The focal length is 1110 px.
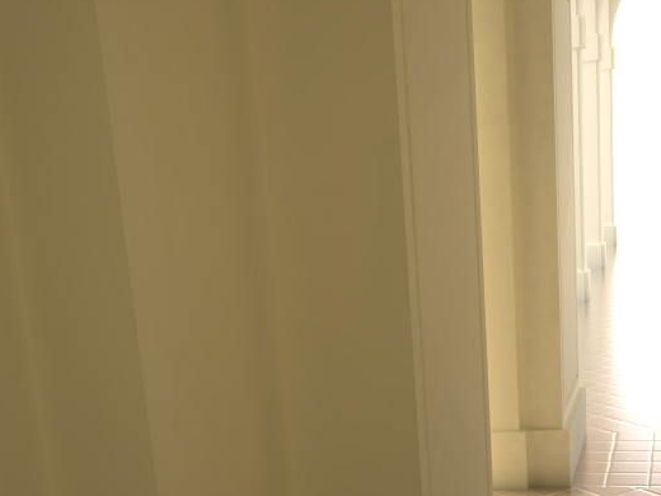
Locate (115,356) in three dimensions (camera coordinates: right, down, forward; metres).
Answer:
(-0.53, 0.27, 2.76)

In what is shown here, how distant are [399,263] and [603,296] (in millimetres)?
13994

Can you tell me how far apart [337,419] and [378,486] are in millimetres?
264

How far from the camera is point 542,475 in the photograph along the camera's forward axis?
7999mm

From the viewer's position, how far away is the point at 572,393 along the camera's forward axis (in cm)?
874

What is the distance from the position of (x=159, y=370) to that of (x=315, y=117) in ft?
3.61

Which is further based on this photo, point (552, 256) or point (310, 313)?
point (552, 256)

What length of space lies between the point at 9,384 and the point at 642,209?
32168 millimetres

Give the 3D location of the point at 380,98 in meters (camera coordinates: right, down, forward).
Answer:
(0.15, -0.44, 3.52)

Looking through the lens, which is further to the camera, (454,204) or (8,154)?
(454,204)

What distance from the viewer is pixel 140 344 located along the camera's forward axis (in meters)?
2.74

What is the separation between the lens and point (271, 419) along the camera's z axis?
3.58 m

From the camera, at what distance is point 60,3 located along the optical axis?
269cm

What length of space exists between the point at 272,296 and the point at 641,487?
503 cm

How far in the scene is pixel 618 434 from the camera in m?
9.26

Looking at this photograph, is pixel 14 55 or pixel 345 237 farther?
pixel 345 237

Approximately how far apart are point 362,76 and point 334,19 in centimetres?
19

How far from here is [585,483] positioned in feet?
26.2

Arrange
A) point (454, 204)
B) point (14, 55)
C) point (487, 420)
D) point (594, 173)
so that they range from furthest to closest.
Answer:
point (594, 173), point (487, 420), point (454, 204), point (14, 55)

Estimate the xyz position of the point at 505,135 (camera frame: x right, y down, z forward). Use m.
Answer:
(1.18, -0.74, 7.80)

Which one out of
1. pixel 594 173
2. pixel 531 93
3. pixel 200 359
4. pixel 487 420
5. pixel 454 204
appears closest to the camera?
pixel 200 359

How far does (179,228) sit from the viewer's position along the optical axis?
9.89ft

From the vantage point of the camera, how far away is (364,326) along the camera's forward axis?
3609 mm
